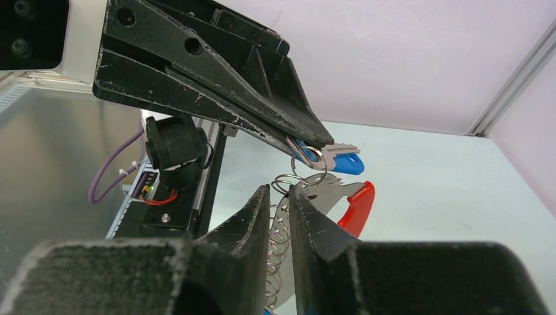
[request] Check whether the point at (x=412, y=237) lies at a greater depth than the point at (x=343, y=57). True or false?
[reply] False.
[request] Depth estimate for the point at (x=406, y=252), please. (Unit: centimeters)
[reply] The point at (x=406, y=252) sits about 3.3 cm away.
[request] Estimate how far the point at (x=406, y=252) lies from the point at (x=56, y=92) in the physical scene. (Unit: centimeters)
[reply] My estimate is 87.1 cm.
